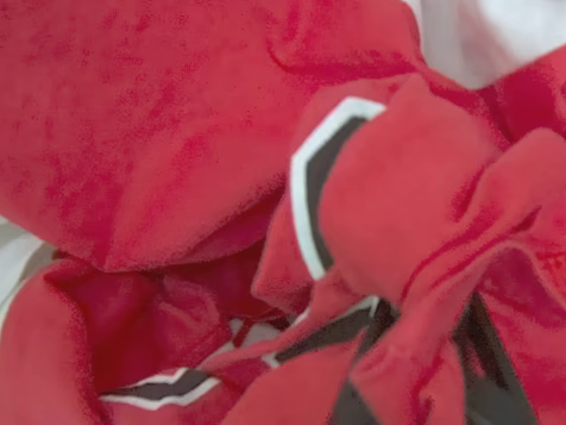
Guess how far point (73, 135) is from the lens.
7.0 in
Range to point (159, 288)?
7.7 in
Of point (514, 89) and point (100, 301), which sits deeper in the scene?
Point (100, 301)
